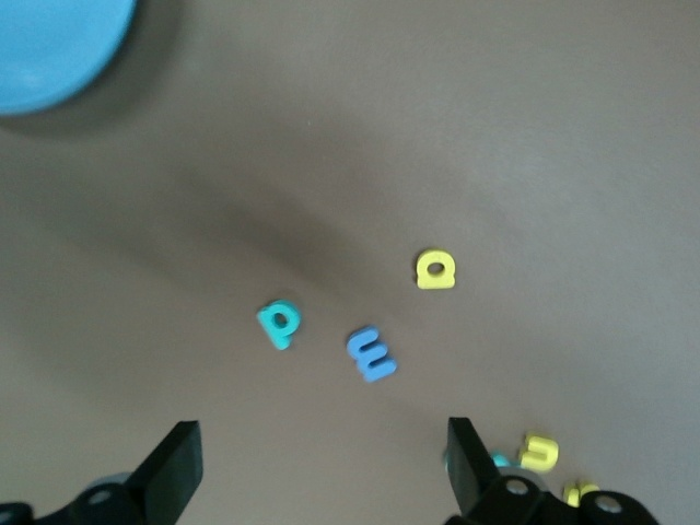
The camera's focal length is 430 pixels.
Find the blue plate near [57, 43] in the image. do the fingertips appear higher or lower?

lower

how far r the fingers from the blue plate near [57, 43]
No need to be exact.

~27 cm

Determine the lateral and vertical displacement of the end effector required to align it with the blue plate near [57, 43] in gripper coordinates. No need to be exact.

16 cm to the left and 19 cm up

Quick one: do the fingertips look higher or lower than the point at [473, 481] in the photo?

higher

